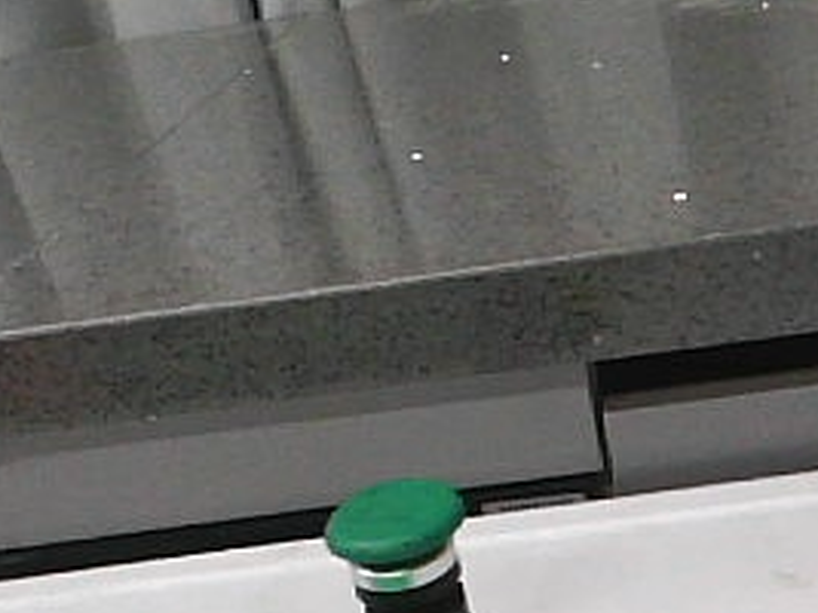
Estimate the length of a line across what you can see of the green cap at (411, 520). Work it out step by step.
True size ~ 3.8 cm
Endpoints: (325, 538), (463, 510)
Size in pixels = sqrt((463 - 325)**2 + (538 - 510)**2) = 141 px
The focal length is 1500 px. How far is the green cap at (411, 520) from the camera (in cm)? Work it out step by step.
Depth = focal length * true size / size in pixels = 1500 * 3.8 / 141 = 40.4 cm
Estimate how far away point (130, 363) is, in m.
0.53
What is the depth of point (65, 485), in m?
0.57
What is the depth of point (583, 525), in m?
0.55
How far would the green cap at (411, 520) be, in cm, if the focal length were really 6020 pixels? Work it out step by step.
Depth = focal length * true size / size in pixels = 6020 * 3.8 / 141 = 162.2 cm
